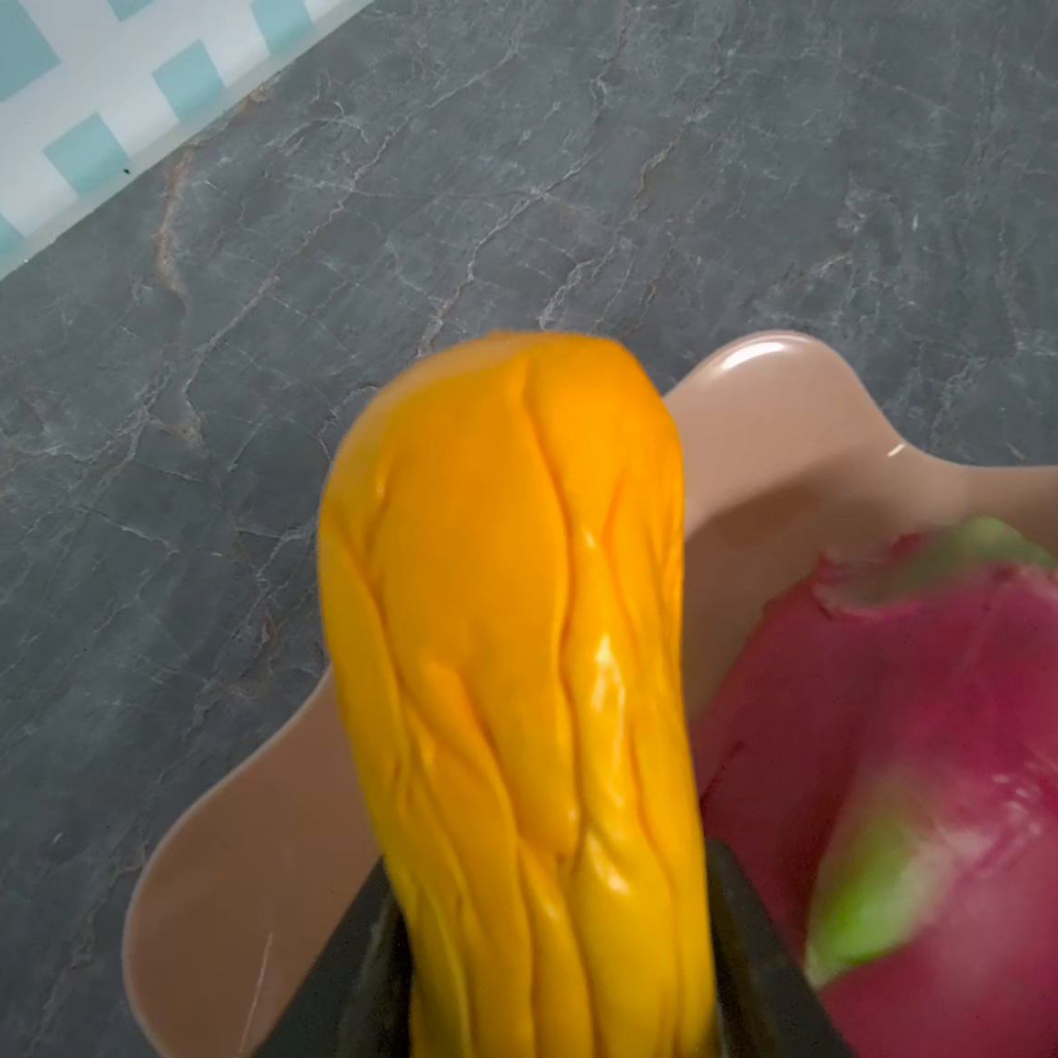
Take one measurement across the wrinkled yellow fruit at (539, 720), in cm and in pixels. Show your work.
Actual size ≈ 4.0 cm
Opposite edges: (348, 733), (682, 711)
Size in pixels = √((682 − 348)² + (733 − 711)²) = 335 px
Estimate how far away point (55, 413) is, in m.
0.232
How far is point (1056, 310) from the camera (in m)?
0.242
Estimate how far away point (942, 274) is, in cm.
24.9
